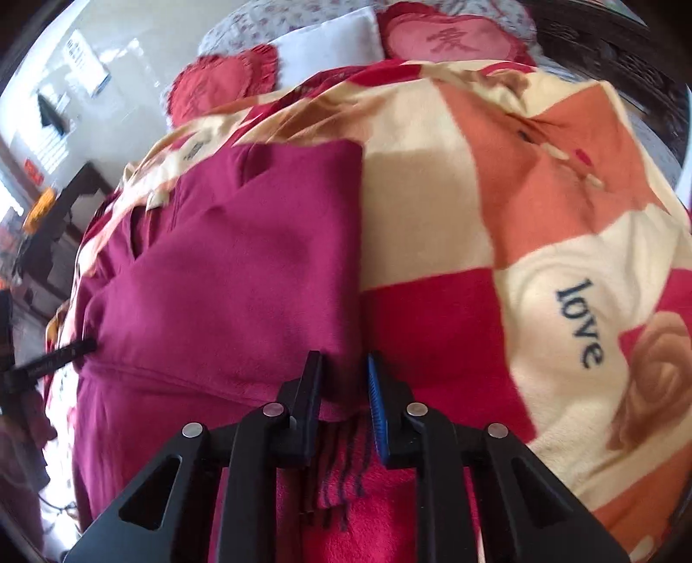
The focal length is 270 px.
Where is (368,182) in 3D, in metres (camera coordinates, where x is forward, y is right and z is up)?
(0.158, 0.014, 0.068)

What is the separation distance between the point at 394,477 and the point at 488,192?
178 millimetres

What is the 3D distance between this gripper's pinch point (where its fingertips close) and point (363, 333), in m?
0.017

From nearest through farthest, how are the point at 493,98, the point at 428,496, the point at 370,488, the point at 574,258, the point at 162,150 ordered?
the point at 428,496, the point at 370,488, the point at 574,258, the point at 493,98, the point at 162,150

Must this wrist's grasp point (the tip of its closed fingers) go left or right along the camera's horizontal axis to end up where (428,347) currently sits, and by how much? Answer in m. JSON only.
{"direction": "right", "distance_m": 0.039}

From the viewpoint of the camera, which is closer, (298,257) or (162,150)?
(298,257)

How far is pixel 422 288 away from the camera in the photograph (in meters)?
0.135

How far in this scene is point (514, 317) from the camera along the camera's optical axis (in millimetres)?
132

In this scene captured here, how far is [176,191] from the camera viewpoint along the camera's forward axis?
213 millimetres

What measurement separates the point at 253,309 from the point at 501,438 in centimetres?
12.6

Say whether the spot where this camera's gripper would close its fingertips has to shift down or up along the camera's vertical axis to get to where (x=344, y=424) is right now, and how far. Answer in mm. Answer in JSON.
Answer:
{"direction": "down", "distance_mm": 29}

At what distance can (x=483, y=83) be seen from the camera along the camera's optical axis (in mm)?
247

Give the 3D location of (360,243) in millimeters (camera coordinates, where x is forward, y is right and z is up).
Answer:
(133, 7, 24)

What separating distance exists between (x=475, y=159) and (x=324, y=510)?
23.4cm

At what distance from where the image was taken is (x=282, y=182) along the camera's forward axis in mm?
144

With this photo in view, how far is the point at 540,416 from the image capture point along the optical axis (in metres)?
0.091

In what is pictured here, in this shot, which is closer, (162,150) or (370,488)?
(370,488)

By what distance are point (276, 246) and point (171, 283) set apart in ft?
0.331

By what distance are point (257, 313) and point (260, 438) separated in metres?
0.080

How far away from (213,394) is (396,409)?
0.112 metres

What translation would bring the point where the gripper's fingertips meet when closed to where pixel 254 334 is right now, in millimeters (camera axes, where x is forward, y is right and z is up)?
(1, -49, 14)

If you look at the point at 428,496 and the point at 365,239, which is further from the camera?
the point at 365,239

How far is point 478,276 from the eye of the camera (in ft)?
0.454

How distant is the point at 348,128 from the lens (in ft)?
0.603

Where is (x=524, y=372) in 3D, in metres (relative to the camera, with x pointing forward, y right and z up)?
(0.114, 0.094, -0.043)

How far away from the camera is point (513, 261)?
0.140 meters

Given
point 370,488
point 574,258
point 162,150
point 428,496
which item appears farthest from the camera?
point 162,150
